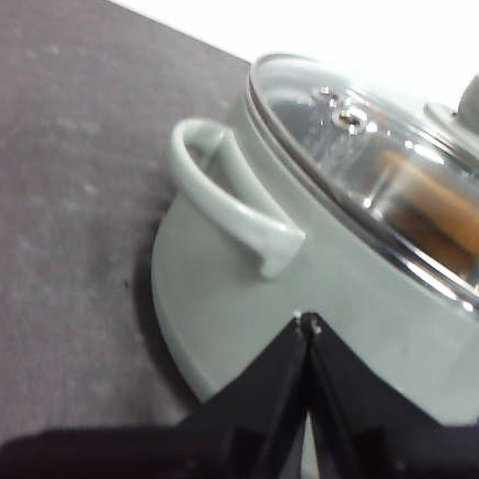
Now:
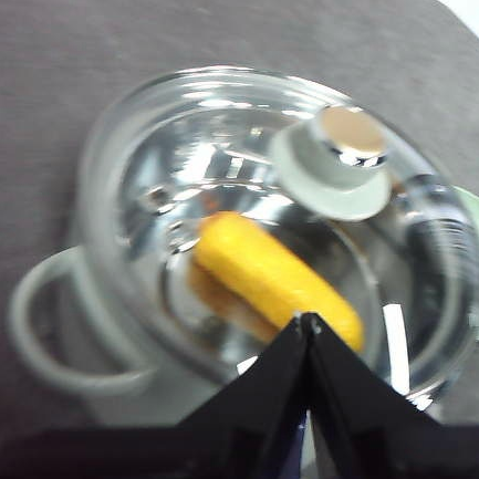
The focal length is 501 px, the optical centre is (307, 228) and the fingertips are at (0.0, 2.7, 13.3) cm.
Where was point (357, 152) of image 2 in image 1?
out of view
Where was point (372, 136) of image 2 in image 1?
out of view
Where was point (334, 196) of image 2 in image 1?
out of view
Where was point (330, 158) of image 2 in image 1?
out of view
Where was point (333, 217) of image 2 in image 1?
out of view
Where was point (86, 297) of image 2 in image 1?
[236, 162]
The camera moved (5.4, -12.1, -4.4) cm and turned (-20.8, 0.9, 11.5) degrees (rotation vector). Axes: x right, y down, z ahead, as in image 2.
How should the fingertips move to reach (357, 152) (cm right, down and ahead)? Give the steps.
In image 1: out of view, so can't triangulate
Depth ≈ 24.3 cm
Right of the camera = (x - centre x) × depth / focal length = (357 - 307) × 24.3 / 501 = 2.4 cm
Down from the camera = (y - centre y) × depth / focal length = (152 - 228) × 24.3 / 501 = -3.7 cm
From the fingertips = (right, down, depth) - fingertips = (2.4, -3.7, 24.3) - (0.0, 2.7, 13.3) = (2.4, -6.4, 11.0) cm
Between the fingers? no
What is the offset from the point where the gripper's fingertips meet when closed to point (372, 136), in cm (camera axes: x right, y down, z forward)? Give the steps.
In image 1: out of view, so can't triangulate
Depth ≈ 25.5 cm
Right of the camera = (x - centre x) × depth / focal length = (372 - 307) × 25.5 / 501 = 3.3 cm
Down from the camera = (y - centre y) × depth / focal length = (136 - 228) × 25.5 / 501 = -4.7 cm
From the fingertips = (right, down, depth) - fingertips = (3.3, -4.7, 25.5) - (0.0, 2.7, 13.3) = (3.3, -7.4, 12.2) cm
Between the fingers? no
